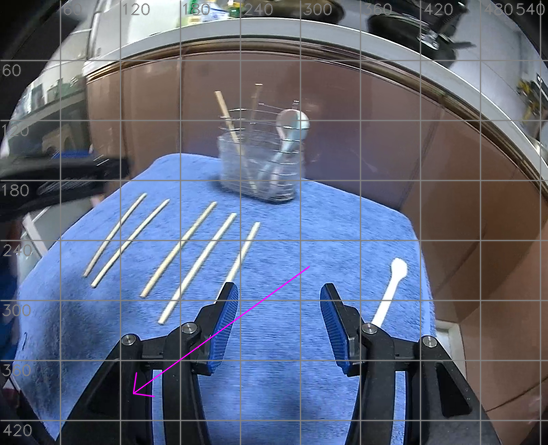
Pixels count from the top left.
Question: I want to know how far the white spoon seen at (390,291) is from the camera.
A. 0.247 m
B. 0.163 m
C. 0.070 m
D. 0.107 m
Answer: A.

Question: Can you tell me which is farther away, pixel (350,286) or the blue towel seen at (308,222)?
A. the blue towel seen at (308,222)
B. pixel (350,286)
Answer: A.

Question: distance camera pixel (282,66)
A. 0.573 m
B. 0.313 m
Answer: B.

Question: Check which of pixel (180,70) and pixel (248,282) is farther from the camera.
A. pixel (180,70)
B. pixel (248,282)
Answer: A.

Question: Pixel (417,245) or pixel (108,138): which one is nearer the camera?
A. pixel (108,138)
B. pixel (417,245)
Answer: B.

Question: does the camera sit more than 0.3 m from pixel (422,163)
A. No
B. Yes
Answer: B.

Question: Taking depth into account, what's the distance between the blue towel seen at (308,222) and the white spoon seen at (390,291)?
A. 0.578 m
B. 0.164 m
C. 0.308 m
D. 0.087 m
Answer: B.

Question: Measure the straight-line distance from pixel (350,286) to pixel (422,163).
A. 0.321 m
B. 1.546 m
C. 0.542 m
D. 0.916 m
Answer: A.

